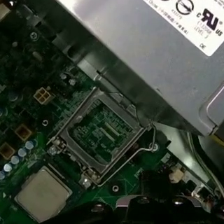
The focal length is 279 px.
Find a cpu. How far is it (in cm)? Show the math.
Pixel: (43, 192)
Opposite edges: (27, 211), (59, 179)
Apparent size = √((59 − 27)² + (211 − 179)²) = 45 px
Physical size ≈ 3.3 cm
Distance from the camera = focal length × physical size ÷ apparent size = 279 × 3.3 ÷ 45 = 20.5 cm
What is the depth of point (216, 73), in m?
0.09
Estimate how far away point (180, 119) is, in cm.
9.1
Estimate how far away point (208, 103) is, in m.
0.09
